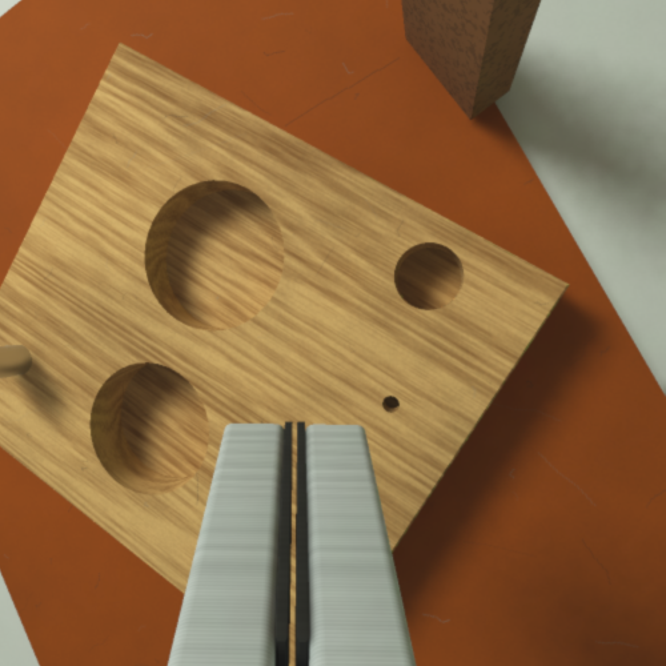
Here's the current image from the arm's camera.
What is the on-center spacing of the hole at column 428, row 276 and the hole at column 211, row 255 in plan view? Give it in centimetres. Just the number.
5.9

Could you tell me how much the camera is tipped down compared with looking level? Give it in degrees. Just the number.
79

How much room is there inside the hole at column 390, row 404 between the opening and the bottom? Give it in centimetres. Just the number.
0.6

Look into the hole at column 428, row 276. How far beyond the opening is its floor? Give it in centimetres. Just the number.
1.3

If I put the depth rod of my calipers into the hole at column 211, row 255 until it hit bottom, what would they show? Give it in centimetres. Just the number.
1.3

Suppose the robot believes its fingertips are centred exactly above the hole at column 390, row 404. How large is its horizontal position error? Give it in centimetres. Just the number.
1.2

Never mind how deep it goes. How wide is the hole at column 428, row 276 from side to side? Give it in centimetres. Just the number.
1.7

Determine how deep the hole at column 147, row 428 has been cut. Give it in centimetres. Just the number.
1.6

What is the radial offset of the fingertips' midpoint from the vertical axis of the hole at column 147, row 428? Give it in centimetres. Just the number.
5.8

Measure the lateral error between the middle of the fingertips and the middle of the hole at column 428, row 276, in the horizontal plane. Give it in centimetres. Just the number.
4.1

